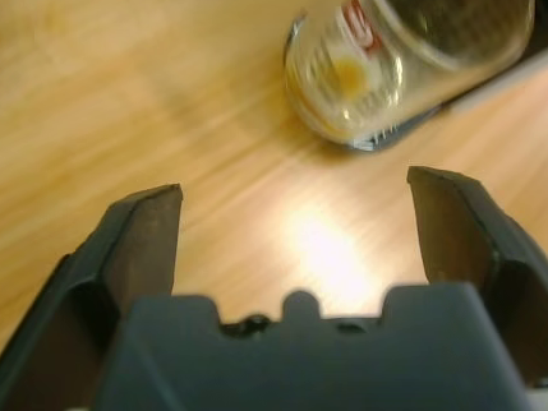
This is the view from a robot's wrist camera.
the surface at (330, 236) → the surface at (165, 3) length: 15 centimetres.
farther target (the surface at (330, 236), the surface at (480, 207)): The surface at (330, 236).
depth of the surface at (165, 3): 21 centimetres.
